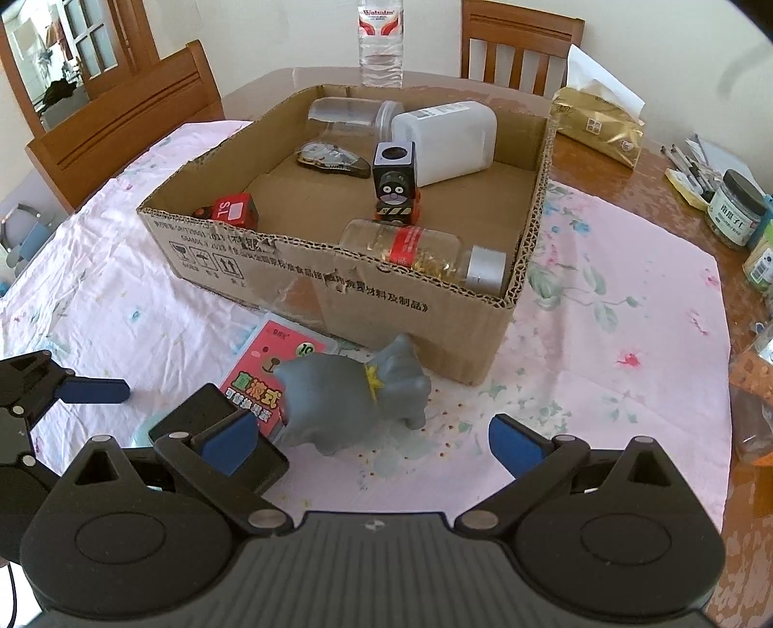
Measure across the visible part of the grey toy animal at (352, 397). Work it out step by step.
True span ≈ 7.1 cm
Edges: (282, 412), (430, 381)
Span in pixels = √((430 − 282)² + (412 − 381)²) = 151 px
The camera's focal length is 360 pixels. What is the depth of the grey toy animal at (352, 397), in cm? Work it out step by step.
Depth = focal length × true span ÷ span in pixels = 360 × 7.1 ÷ 151 = 16.9 cm
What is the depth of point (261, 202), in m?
0.286
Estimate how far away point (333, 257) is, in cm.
15.5
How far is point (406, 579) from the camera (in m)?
0.043
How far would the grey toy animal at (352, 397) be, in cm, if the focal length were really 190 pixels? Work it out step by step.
Depth = focal length × true span ÷ span in pixels = 190 × 7.1 ÷ 151 = 8.9 cm
